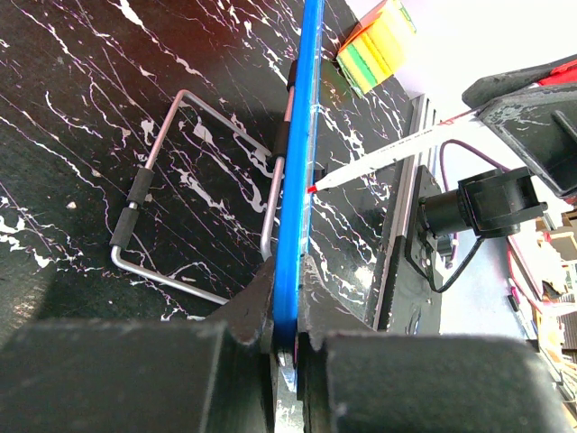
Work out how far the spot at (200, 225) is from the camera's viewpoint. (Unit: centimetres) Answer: 27 centimetres
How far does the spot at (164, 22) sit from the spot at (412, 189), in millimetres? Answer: 408 millimetres
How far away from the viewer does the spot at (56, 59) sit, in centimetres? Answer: 23 centimetres
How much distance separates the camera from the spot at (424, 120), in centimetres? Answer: 68 centimetres
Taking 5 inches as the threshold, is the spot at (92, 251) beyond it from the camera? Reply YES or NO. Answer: YES
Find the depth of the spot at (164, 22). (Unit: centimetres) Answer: 30 centimetres
